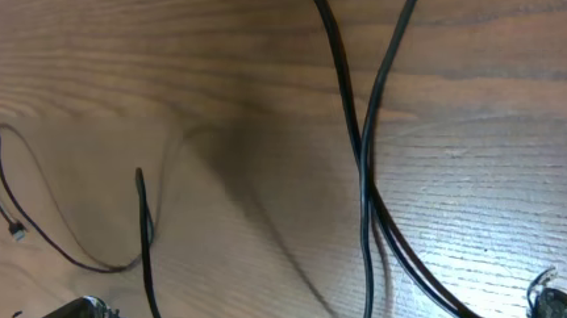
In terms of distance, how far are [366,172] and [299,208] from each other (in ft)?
0.20

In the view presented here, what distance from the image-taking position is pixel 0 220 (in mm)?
669

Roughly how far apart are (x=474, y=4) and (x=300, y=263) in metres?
0.19

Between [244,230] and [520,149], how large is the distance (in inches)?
8.02

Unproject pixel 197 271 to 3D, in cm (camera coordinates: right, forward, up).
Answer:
(-7.5, 37.8, -10.0)

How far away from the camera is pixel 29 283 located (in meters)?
0.65

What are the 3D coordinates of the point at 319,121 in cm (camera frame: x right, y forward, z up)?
(2.3, 26.7, 2.3)

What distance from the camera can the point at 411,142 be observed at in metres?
0.23

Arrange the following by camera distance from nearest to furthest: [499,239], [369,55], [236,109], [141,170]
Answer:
[499,239]
[369,55]
[236,109]
[141,170]

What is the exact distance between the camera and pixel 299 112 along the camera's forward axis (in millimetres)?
275

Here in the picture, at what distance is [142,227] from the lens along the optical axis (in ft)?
1.38

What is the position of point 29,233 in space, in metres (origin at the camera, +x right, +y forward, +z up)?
(-0.353, 0.605, -0.104)

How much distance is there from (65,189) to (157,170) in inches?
7.53

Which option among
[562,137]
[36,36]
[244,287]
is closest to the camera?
[562,137]

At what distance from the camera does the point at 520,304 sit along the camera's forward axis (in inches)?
8.26

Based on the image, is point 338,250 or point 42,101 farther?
point 42,101

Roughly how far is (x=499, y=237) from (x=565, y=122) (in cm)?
6.4

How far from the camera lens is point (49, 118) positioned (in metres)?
0.49

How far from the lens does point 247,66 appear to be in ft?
0.97

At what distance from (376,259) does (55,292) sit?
0.52 meters

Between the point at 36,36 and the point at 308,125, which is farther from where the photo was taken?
the point at 36,36

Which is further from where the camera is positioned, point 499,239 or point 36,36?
point 36,36

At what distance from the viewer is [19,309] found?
2.330ft
